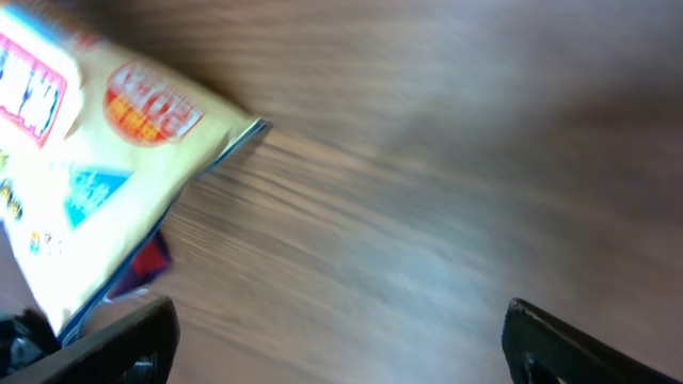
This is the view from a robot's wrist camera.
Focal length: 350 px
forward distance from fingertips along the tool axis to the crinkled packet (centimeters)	9.3
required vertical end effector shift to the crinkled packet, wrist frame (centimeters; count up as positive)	+2.9
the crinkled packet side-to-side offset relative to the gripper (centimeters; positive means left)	+11.0
